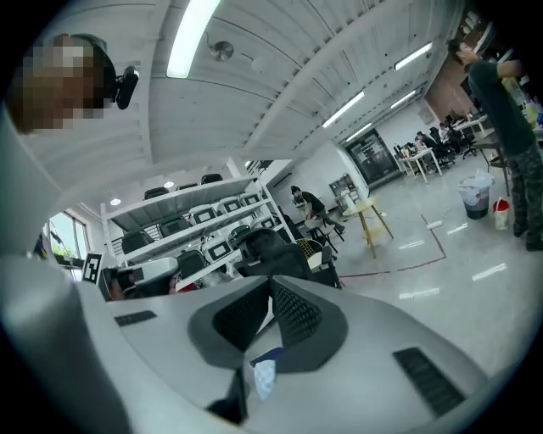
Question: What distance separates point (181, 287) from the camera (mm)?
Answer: 971 mm

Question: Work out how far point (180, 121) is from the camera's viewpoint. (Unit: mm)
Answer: 1365 mm

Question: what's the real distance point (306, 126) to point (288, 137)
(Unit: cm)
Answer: 59.5 cm

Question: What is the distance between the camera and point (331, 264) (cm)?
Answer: 93.4 cm

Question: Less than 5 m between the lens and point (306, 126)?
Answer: yes

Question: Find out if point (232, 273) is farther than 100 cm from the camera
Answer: yes

